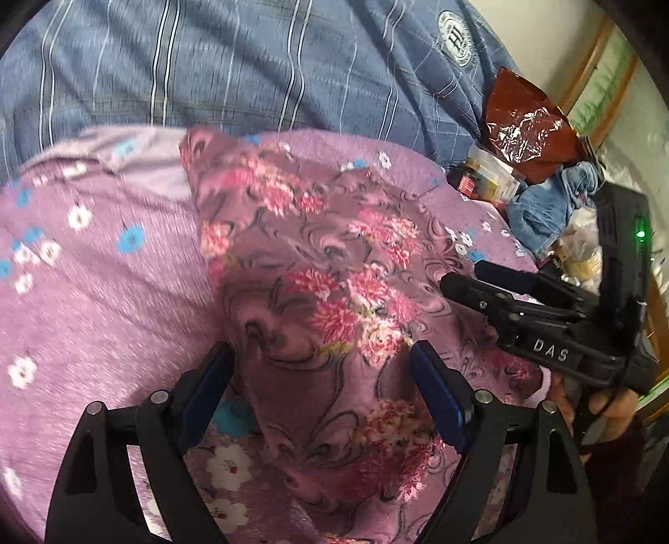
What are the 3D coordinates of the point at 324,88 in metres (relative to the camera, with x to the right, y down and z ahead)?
(0.003, -0.222, 0.250)

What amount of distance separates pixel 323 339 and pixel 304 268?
0.124 feet

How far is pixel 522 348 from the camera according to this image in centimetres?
9.5

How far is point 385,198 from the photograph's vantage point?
22.3 cm

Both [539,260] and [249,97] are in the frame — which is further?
[539,260]

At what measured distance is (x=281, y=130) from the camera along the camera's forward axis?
267 millimetres

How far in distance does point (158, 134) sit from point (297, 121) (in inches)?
6.32

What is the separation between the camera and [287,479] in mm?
86

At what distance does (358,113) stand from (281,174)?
0.650 feet

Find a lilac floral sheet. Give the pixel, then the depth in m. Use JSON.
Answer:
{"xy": [104, 259], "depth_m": 0.128}

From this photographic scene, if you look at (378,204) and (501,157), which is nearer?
(378,204)

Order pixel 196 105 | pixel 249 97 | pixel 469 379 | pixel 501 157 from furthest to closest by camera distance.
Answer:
pixel 501 157, pixel 249 97, pixel 196 105, pixel 469 379

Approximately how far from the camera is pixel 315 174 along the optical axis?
21.0cm

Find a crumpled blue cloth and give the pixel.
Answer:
(548, 205)

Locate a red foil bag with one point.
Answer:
(522,130)

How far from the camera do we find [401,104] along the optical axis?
1.008 ft

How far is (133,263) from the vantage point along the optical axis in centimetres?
13.7

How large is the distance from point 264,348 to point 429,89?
0.44 m

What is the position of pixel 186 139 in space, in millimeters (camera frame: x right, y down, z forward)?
(-107, -106, 164)

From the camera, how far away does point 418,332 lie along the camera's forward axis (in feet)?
0.46
